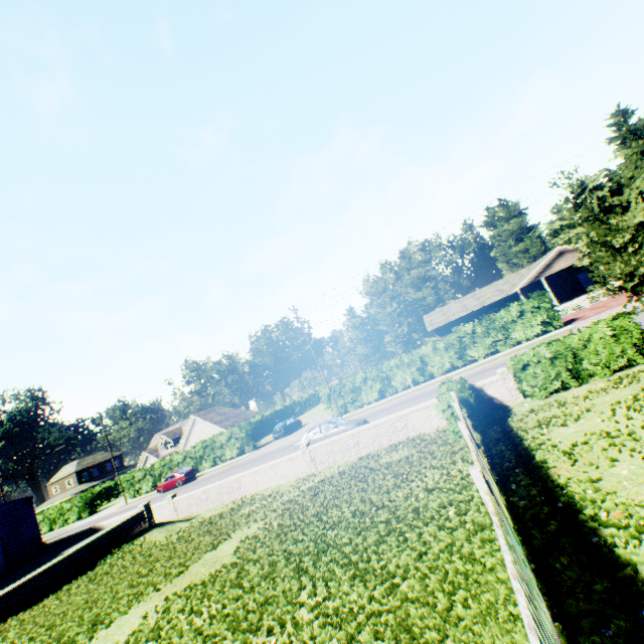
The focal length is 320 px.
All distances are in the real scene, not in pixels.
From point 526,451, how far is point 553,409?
13.1ft

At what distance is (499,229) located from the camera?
7900 centimetres

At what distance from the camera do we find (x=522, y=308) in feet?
88.5

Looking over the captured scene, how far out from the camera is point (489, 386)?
44.1 feet

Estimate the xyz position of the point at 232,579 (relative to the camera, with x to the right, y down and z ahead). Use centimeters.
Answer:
(-181, 523, 655)

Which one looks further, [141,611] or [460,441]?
[460,441]

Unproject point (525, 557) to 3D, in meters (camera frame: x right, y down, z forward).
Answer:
(2.33, 2.69, 3.68)

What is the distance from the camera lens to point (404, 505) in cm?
664

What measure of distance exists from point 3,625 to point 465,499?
15258 mm

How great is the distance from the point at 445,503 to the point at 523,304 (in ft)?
89.2

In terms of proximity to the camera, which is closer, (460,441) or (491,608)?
(491,608)

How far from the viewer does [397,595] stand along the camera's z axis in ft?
13.6

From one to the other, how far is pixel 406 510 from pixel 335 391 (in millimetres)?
26758

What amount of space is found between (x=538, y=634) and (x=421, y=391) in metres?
26.0

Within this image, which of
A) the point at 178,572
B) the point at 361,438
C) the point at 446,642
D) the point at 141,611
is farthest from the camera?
the point at 361,438

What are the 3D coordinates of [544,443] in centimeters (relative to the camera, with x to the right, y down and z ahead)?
(452, 246, 654)

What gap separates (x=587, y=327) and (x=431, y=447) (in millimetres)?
7641

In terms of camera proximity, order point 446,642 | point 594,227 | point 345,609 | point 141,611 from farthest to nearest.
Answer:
point 594,227 > point 141,611 > point 345,609 > point 446,642

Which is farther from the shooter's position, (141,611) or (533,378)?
(533,378)

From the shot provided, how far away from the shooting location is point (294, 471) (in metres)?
16.7

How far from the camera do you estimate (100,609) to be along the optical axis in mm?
7840

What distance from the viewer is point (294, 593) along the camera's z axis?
516 centimetres

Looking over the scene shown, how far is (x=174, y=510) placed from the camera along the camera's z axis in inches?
771
